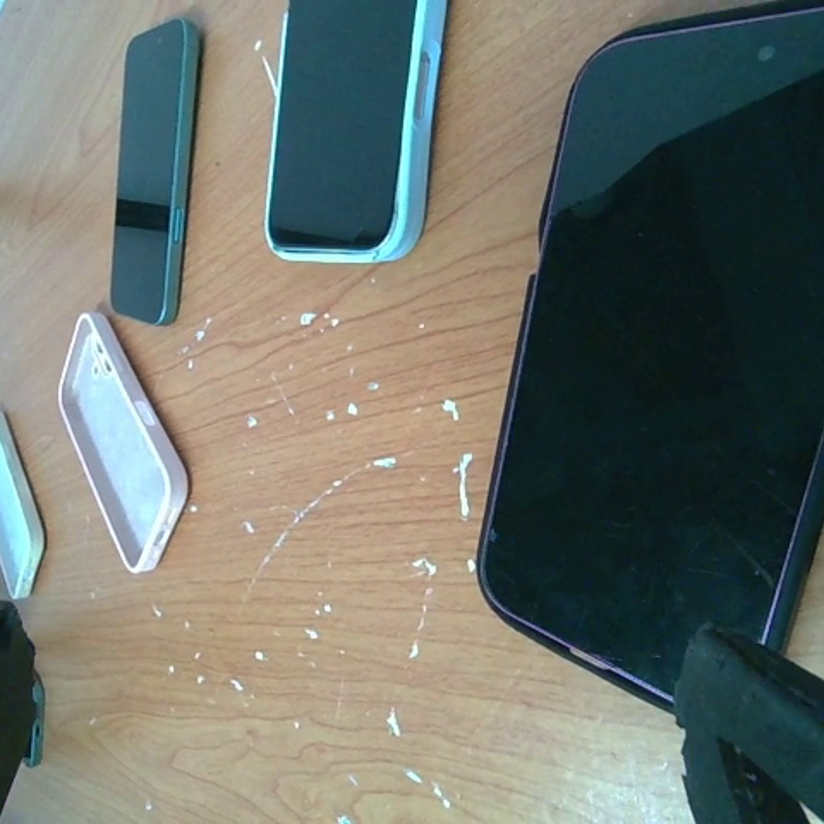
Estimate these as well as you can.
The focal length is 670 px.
Question: Estimate the left/right move needed to align the gripper with the pale phone case at (x=131, y=462).
Answer: 12.6 cm left

Question: You're trying to reach the teal-edged phone at (x=162, y=59). Move left or right?
Answer: left

Question: In the approach direction, what's the distance between the fingertips and the teal-edged phone at (x=162, y=59)?
Answer: 30.0 cm

